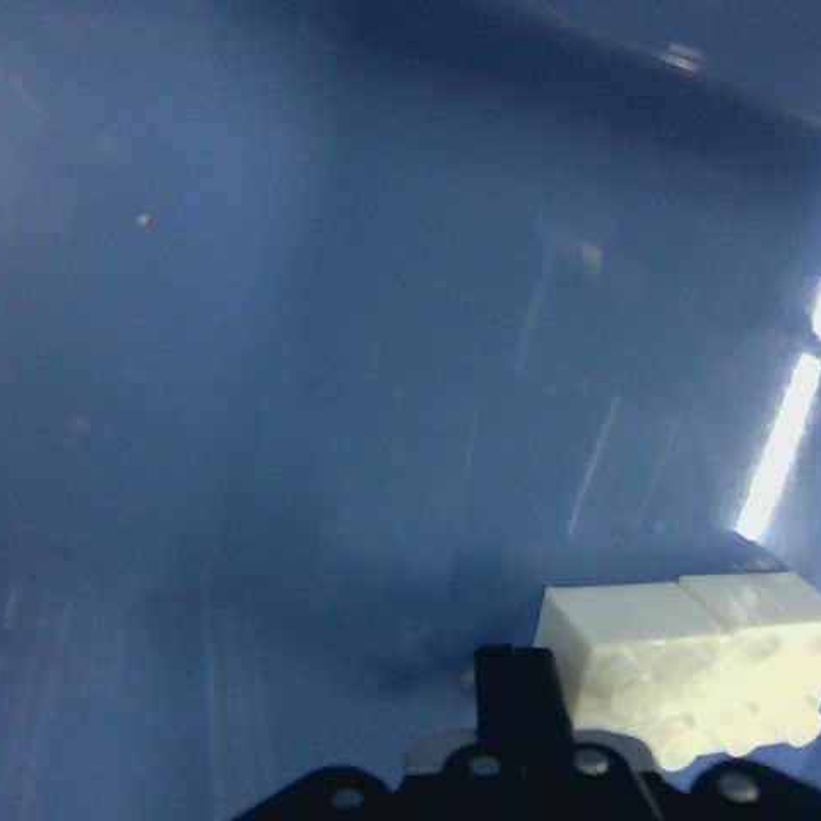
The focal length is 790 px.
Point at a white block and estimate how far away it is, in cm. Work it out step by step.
Pixel: (698, 666)
Opposite edges: (688, 576), (704, 754)
Apparent size = √((704 − 688)² + (754 − 576)²) = 179 px
Physical size ≈ 3.5 cm
Depth = focal length × physical size / apparent size = 790 × 3.5 / 179 = 15.4 cm
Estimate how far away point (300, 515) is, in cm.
13.6
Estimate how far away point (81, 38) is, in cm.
10.1
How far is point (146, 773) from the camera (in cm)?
14.5
